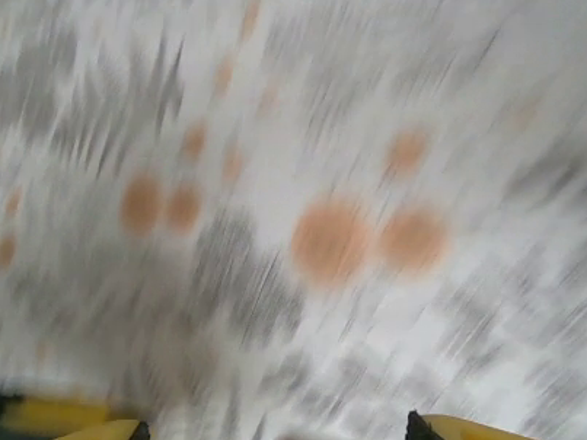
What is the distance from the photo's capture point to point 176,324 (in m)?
0.317

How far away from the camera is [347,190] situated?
0.262 metres

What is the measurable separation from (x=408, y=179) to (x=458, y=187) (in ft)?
0.073

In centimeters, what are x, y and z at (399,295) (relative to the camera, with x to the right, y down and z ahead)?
(4.4, 3.1, 23.7)

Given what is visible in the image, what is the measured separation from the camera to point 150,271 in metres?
0.339

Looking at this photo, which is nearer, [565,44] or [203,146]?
[565,44]

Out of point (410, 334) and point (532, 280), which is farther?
point (410, 334)

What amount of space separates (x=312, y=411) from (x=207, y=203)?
128mm

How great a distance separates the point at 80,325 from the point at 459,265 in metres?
0.261

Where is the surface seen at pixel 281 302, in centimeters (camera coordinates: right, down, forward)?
(-0.6, 4.0, 27.4)

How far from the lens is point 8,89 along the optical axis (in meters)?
0.510

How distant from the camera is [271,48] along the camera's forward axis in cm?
30.8

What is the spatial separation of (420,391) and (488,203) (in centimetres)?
7.8

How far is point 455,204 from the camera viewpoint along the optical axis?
229 millimetres

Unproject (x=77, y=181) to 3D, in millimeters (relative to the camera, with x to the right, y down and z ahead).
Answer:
(-157, -28, 407)

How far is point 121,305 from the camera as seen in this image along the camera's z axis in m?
0.351

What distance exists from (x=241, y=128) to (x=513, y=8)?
0.147 metres

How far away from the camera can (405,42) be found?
0.256 m

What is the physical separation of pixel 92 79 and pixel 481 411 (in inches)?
13.80

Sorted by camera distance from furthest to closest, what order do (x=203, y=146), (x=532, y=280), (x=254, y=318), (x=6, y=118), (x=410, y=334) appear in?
(x=6, y=118)
(x=203, y=146)
(x=254, y=318)
(x=410, y=334)
(x=532, y=280)

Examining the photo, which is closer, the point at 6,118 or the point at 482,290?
the point at 482,290

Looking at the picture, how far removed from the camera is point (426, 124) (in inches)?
9.57

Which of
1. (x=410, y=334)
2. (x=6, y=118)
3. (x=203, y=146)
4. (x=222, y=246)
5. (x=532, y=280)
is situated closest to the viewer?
(x=532, y=280)
